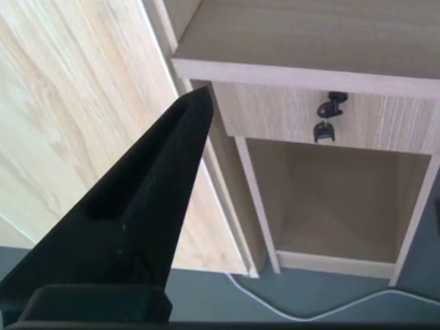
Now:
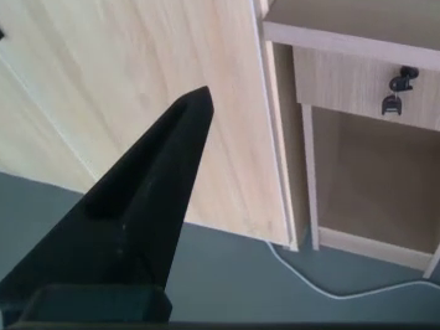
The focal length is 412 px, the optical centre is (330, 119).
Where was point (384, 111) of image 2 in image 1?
[317, 138]
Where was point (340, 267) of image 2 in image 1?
[304, 287]
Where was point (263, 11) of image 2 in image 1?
[172, 47]
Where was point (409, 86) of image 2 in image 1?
[339, 111]
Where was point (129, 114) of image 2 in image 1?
[46, 165]
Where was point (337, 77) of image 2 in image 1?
[264, 107]
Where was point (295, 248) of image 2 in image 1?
[255, 275]
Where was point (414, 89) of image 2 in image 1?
[345, 114]
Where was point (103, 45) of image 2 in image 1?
out of view
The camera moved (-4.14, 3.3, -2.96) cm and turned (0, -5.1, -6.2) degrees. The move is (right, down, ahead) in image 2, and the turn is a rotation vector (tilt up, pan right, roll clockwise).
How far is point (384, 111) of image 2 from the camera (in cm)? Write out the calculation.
In image 1: (317, 138)
Lens distortion: small
With the camera's turn undone = (317, 138) rotated by (0, 5.1, 6.2) degrees = (352, 138)
Shift in x = 352 − 384 = -32 px
Pixels from centre = 352 − 330 = 22 px
Depth = (focal length × move right − pixels from centre × move ahead) ÷ shift = (412 × (-4.14) − 22 × (-2.96)) ÷ (-32) = (-1705.68 − (-65.12)) ÷ (-32) = -1640.56 ÷ (-32) = 51.3 cm
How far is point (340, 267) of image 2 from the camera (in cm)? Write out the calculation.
In image 1: (304, 287)
Lens distortion: small
With the camera's turn undone = (304, 287) rotated by (0, 5.1, 6.2) degrees = (323, 285)
Shift in y = 285 − 267 = 18 px
Pixels from centre = 285 − 119 = 166 px
Depth = (focal length × move down − pixels from centre × move ahead) ÷ shift = (412 × 3.3 − 166 × (-2.96)) ÷ 18 = (1359.6 − (-491.36)) ÷ 18 = 1850.96 ÷ 18 = 102.8 cm
